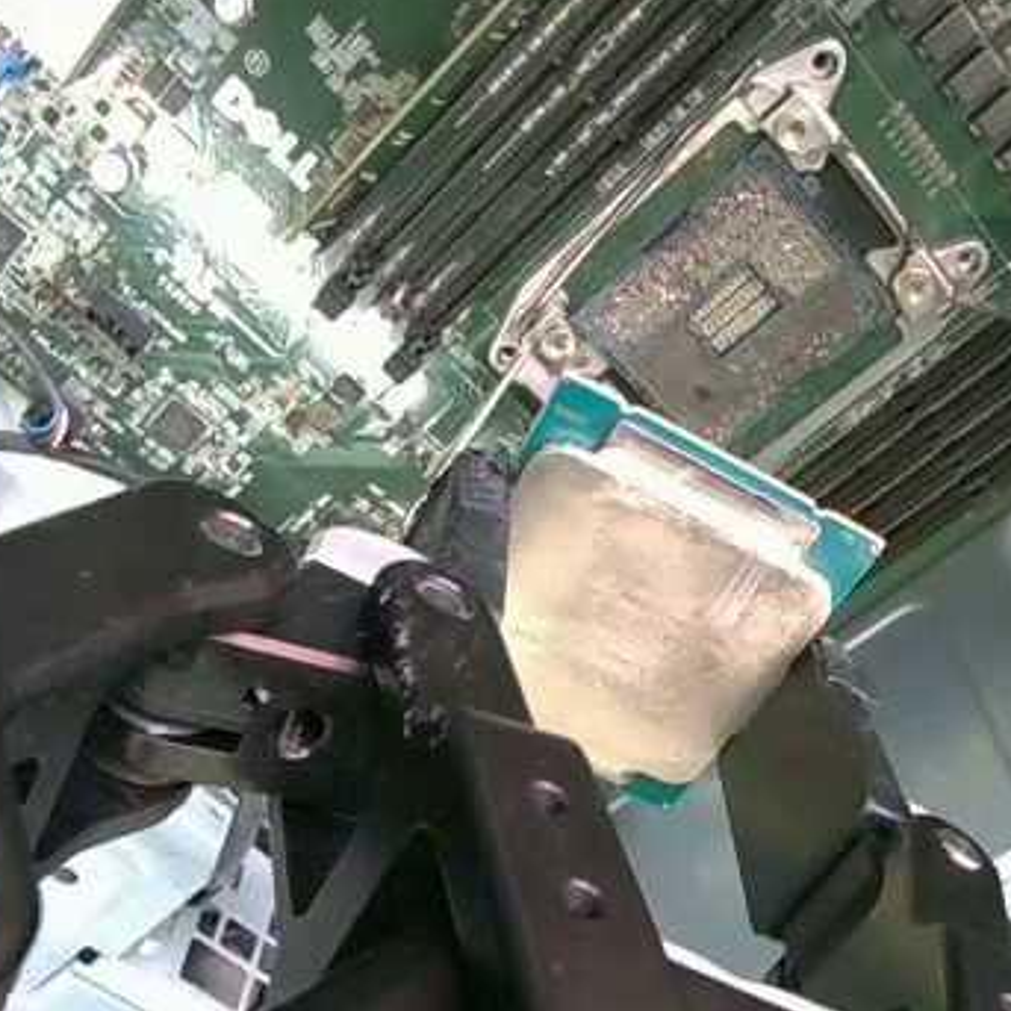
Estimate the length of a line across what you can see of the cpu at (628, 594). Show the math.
True span ≈ 4.0 cm
Edges: (508, 528), (779, 678)
Span in the image = √((779 - 508)² + (678 - 528)²) = 310 px
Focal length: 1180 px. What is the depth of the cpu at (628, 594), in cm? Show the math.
Distance = focal length × true span / span in the image = 1180 × 4.0 / 310 = 15.2 cm
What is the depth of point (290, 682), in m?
0.105
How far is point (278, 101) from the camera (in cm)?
25.2
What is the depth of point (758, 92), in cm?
24.7
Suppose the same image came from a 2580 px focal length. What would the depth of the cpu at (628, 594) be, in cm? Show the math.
Distance = focal length × true span / span in the image = 2580 × 4.0 / 310 = 33.3 cm
